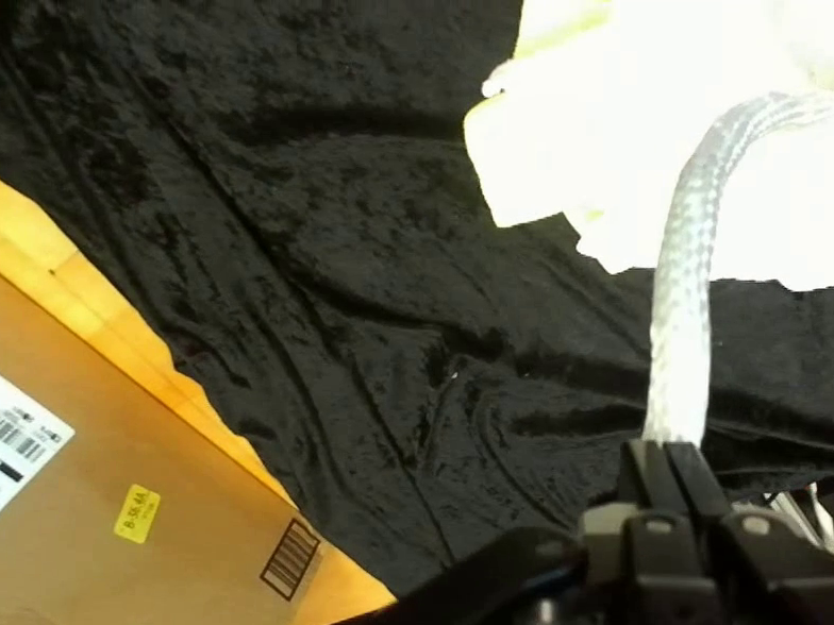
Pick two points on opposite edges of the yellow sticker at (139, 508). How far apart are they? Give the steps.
Physical size ≈ 4.4 cm
Edges: (127, 539), (147, 490)
Size in pixels = √((147 − 127)² + (539 − 490)²) = 53 px
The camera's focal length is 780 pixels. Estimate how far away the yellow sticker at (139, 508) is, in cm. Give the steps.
Depth = focal length × physical size / size in pixels = 780 × 4.4 / 53 = 64.8 cm
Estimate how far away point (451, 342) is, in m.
0.597
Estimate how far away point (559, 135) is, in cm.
41.6
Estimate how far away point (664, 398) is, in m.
0.171
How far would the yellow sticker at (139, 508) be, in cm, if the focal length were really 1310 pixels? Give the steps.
Depth = focal length × physical size / size in pixels = 1310 × 4.4 / 53 = 108.8 cm
